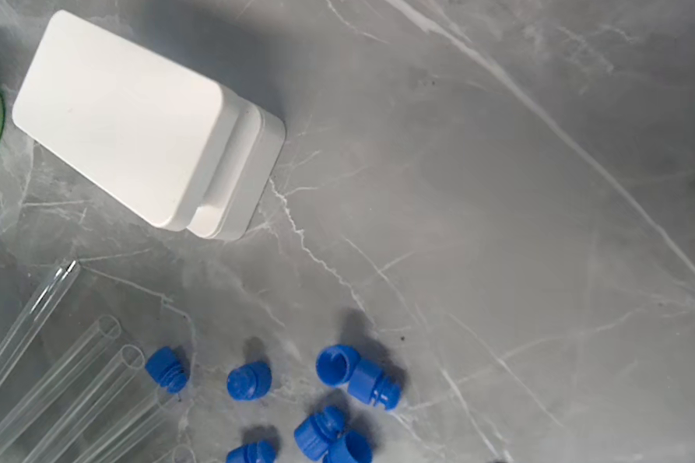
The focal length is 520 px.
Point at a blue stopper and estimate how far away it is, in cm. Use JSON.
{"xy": [324, 426], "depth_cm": 22.4}
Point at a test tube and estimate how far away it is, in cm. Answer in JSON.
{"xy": [38, 310], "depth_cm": 34.2}
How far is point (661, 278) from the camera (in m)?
0.184
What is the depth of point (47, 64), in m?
0.285
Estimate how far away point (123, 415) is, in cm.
29.2
